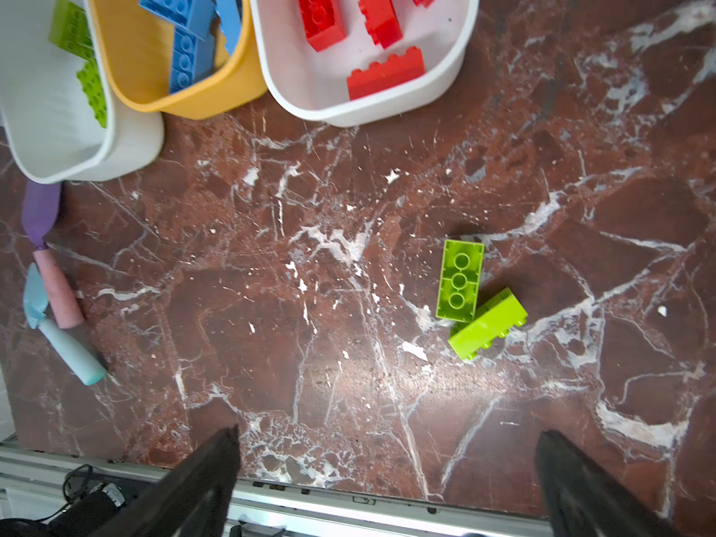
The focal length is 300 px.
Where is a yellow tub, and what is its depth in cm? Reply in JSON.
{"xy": [136, 38], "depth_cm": 30.8}
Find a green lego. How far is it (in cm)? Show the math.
Position in the image: (464, 254)
Edges: (454, 320), (465, 242)
Size in pixels = sqrt((465 - 454)**2 + (320 - 242)**2) = 79 px
Real size ~ 6.4 cm
Depth = focal length * real size / size in pixels = 300 * 6.4 / 79 = 24.3 cm
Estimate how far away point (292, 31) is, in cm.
26.8
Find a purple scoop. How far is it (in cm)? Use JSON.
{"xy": [40, 209], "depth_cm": 39.6}
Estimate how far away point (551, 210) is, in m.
0.250
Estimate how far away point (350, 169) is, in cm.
29.5
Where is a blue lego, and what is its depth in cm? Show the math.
Position in the image: (193, 60)
Edges: (171, 60), (213, 64)
Size in pixels = sqrt((213 - 171)**2 + (64 - 60)**2) = 42 px
Real size ~ 4.1 cm
Depth = focal length * real size / size in pixels = 300 * 4.1 / 42 = 29.3 cm
